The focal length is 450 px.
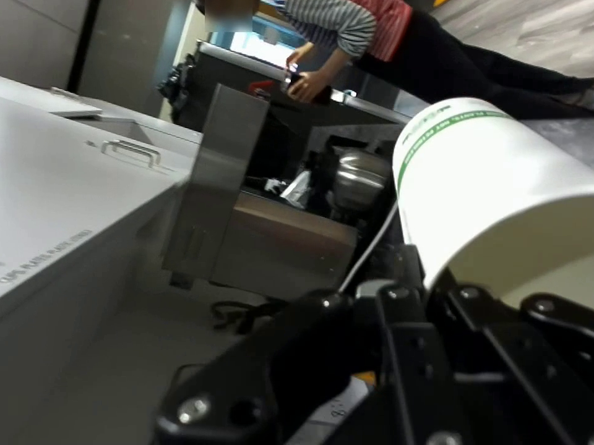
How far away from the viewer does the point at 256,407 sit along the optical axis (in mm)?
88

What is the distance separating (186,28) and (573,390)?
2.908 metres

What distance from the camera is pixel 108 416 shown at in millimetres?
609

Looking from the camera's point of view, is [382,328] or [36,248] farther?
[36,248]

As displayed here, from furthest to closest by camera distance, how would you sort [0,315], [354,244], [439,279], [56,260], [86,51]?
[86,51] → [354,244] → [56,260] → [0,315] → [439,279]

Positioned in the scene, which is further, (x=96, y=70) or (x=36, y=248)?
(x=96, y=70)

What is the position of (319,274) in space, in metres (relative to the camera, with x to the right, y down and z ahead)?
(0.048, 0.110, 0.951)

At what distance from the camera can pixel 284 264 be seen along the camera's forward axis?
3.089 ft

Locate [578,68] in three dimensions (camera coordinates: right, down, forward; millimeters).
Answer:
(1192, -656, 1851)

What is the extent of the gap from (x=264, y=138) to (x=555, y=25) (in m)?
1.873

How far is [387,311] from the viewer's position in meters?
0.118

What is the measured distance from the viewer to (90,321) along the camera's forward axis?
624mm

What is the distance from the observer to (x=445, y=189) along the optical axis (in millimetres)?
155

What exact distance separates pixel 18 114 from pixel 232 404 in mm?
1079

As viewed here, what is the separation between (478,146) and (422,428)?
119mm

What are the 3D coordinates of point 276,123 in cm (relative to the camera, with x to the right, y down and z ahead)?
(-4.3, -21.6, 99.3)

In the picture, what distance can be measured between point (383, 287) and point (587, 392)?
0.200 ft

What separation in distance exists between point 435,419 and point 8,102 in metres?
1.267

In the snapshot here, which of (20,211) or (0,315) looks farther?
(20,211)

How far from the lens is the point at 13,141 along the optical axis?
733 millimetres

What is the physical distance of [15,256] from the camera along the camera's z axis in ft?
1.194

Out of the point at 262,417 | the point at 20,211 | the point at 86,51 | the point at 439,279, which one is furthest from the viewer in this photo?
the point at 86,51

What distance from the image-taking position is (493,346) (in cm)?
9.6
